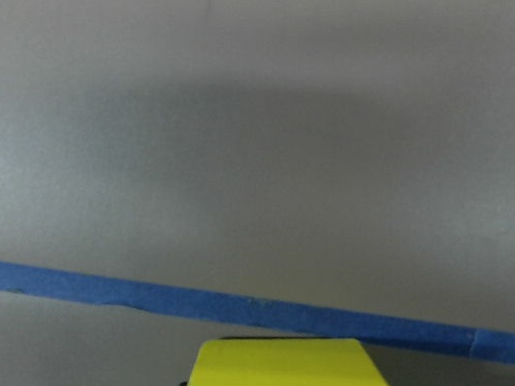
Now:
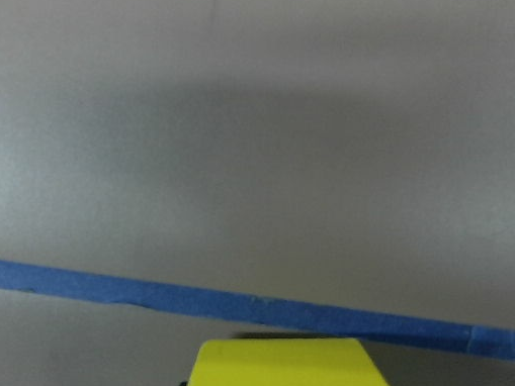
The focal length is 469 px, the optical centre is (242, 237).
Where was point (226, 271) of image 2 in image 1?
[221, 272]
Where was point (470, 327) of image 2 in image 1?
[474, 331]
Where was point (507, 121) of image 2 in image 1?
[511, 118]
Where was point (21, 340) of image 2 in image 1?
[10, 342]
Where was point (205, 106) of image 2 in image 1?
[201, 102]
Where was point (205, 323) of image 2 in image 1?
[200, 326]
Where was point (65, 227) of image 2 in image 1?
[55, 226]
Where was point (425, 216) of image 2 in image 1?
[427, 216]
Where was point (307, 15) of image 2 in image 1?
[305, 8]
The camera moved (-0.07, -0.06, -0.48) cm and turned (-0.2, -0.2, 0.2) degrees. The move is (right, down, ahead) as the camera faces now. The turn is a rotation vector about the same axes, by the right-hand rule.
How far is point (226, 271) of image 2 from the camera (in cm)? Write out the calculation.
Same point in image 1: (221, 272)
Lens distortion: small
Without the rotation = (221, 272) rotated by (0.2, 0.2, -0.2) degrees = (223, 270)
Shift in x = 223 - 226 = -3 px, too small to triangulate
Estimated depth ≈ 15.9 cm
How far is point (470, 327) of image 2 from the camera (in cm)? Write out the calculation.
Same point in image 1: (474, 331)
Lens distortion: small
Without the rotation = (474, 331) rotated by (0.2, 0.2, -0.2) degrees = (476, 329)
Shift in x = 476 - 470 = 6 px, too small to triangulate
Estimated depth ≈ 15.3 cm
